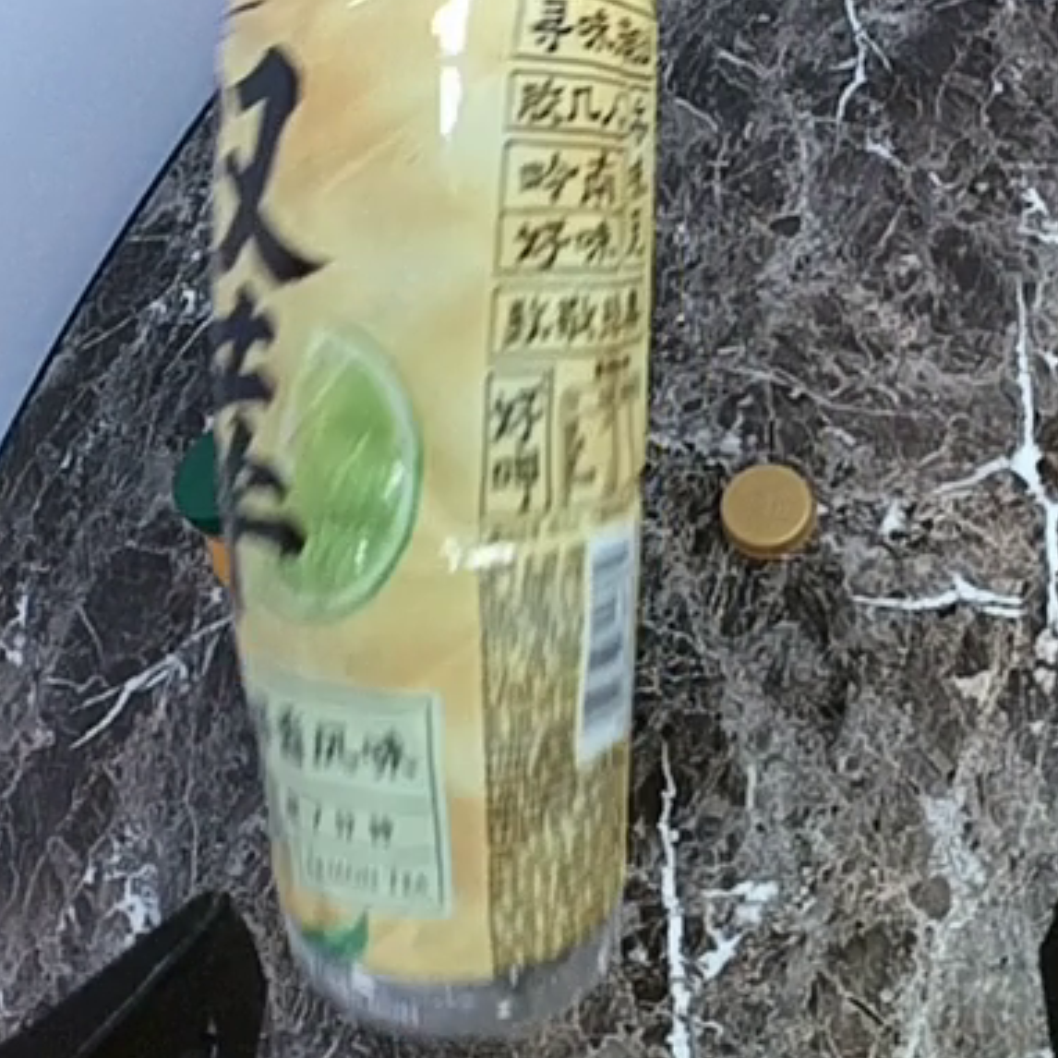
1. If a flash went off at the camera, which object would its light reach first, the tan-brown cap at <771, 510> or the slim yellow bottle at <438, 167>?
the slim yellow bottle
2. Measuring each object's horizontal distance from the right edge of the image, which is closer, the slim yellow bottle at <438, 167> or the tan-brown cap at <771, 510>?
the tan-brown cap
3. If you kept only the pixel columns with index below width / 2, would the tan-brown cap at <771, 510> still be visible?
no
